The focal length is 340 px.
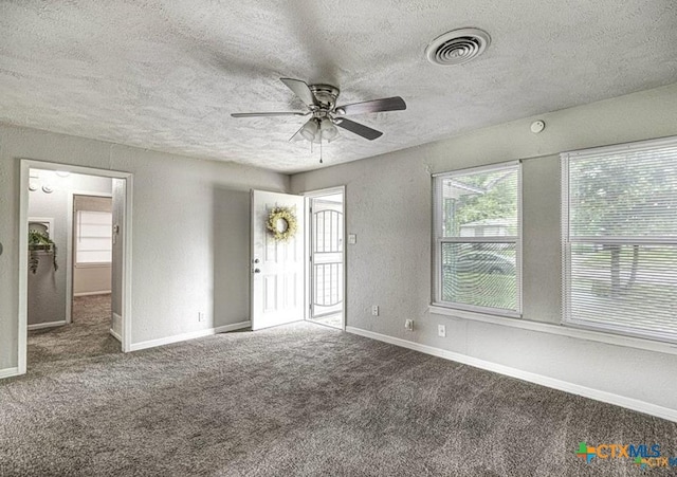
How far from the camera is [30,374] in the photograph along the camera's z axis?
3264 millimetres

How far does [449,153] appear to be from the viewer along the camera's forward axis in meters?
3.71

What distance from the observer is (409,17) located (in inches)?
68.0

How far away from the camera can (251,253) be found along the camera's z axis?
486 centimetres

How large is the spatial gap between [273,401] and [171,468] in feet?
2.92

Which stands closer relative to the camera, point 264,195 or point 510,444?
point 510,444

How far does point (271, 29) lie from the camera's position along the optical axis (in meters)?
1.81

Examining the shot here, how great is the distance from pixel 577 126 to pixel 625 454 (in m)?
2.40

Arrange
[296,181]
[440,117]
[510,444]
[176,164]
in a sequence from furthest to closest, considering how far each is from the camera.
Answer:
1. [296,181]
2. [176,164]
3. [440,117]
4. [510,444]

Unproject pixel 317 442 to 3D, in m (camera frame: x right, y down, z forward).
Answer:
(-0.13, 1.30, 2.17)

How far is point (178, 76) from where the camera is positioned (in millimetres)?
2324

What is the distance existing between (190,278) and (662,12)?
4826 mm

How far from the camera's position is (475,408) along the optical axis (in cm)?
260

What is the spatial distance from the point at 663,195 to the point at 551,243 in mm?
797

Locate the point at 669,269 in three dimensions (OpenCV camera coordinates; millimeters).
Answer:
(2397, 222, 2467)

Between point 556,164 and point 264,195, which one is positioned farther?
point 264,195

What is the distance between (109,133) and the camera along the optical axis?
11.6 feet

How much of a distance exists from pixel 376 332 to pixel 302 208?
226 cm

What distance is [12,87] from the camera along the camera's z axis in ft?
8.14

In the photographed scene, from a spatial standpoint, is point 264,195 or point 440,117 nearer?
point 440,117

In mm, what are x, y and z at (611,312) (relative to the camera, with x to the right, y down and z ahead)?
(2177, 590, 2709)

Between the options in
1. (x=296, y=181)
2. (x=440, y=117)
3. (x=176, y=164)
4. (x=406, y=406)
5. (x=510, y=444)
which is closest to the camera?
(x=510, y=444)

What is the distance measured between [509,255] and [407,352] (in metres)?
1.55
